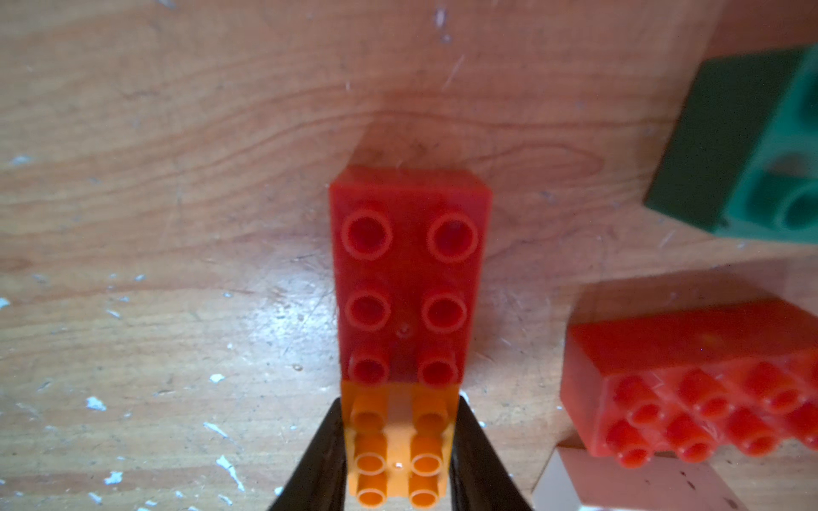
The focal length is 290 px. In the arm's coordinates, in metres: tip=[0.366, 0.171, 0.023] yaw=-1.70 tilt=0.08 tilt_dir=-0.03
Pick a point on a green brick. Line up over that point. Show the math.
Green brick: at (737, 176)
Spot straight below the gripper: (402, 413)
Offset right in the image ≈ 0.064 m
Offset up in the image ≈ 0.074 m
Image right, in the arm's axes = (cos(yaw), sin(yaw)) = (cos(-1.70), sin(-1.70)) = (-0.129, -0.992)
Image up, in the arm's axes = (-sin(yaw), cos(yaw)) = (0.992, -0.129)
Move = offset right * image right + offset up * image up = 0.064 * (-0.129, -0.992) + 0.074 * (0.992, -0.129) = (0.065, -0.073) m
New position = tip + move = (0.366, 0.171) + (0.065, -0.073) = (0.431, 0.098) m
Length of the move = sqrt(0.065^2 + (-0.073)^2) = 0.098 m
Lined up before moving (within 0.02 m)? 0.098 >= 0.02, so no
